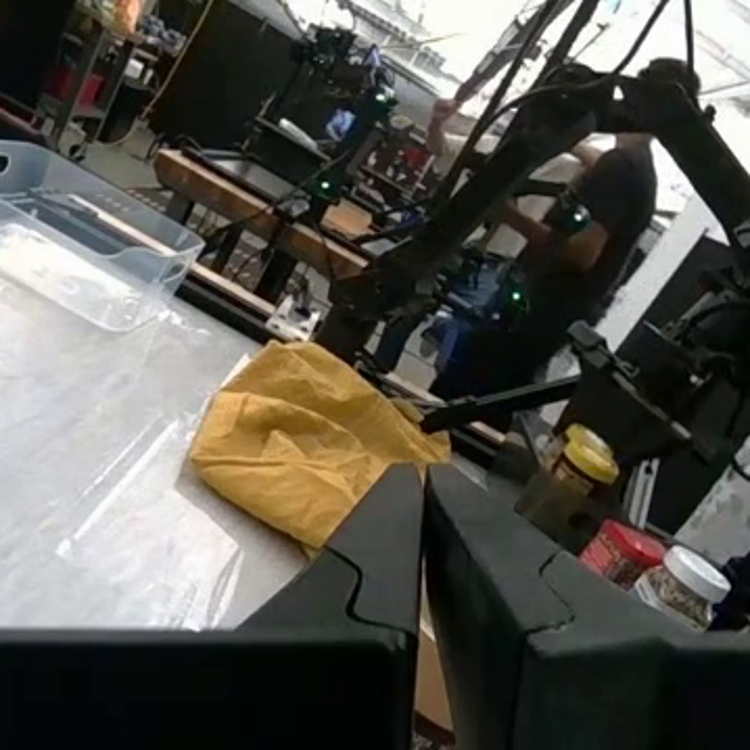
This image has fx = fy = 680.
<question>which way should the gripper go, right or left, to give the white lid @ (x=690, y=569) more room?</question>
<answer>left</answer>
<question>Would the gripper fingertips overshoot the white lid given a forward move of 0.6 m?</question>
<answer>yes</answer>
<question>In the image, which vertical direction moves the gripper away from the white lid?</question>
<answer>up</answer>
